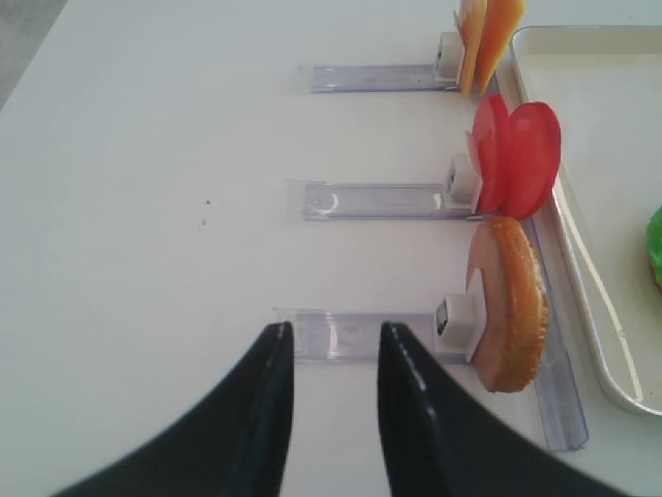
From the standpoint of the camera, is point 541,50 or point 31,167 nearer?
point 31,167

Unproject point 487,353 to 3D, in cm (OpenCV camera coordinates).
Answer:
(8.3, 6.8, 27.3)

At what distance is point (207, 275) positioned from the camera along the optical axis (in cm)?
36.5

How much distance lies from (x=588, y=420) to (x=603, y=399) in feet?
0.058

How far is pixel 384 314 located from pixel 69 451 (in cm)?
20.7

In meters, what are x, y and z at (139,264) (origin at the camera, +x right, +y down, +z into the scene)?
(-0.141, 0.028, 0.373)

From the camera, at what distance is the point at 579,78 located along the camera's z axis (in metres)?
0.465

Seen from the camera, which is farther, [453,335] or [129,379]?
[129,379]

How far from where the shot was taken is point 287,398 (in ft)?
0.349

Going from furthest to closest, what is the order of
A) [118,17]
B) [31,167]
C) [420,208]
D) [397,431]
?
[118,17] > [31,167] > [420,208] > [397,431]

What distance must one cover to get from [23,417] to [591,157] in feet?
1.457

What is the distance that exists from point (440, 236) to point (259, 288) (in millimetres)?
138

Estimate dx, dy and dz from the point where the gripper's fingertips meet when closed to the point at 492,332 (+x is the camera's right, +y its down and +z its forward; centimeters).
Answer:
(8.2, 2.7, 14.2)

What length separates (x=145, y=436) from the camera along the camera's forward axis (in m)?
0.302

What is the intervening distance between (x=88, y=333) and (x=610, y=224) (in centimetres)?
37.6

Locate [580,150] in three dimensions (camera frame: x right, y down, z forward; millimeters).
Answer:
(203, -61, 417)

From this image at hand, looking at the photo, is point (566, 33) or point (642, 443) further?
point (566, 33)

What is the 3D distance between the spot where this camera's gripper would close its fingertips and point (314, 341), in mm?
217

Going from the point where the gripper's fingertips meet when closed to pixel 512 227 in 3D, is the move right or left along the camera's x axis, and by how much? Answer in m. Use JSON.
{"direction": "right", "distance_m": 0.093}

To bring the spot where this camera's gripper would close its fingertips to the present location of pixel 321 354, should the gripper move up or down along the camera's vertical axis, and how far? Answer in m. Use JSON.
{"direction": "down", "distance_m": 0.055}

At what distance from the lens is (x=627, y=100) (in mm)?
444

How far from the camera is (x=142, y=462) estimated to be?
0.210 feet

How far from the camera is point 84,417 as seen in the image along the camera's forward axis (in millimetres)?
310

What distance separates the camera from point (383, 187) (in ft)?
1.331

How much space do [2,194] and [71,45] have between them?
0.203 m

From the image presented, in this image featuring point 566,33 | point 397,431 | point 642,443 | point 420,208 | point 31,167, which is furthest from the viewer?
point 566,33

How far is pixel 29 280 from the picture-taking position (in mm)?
369
